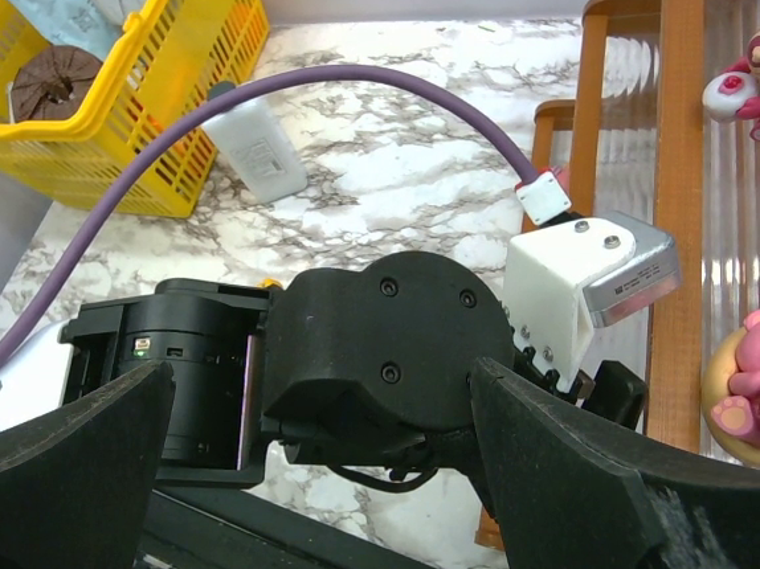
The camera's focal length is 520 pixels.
<question>depth of the pink toy at pixel <738, 412>
No need to be exact.</question>
<answer>194 mm</answer>
<question>The pink toy at pixel <738, 412>, relative to the gripper: left side or right side?</question>
<answer>right</answer>
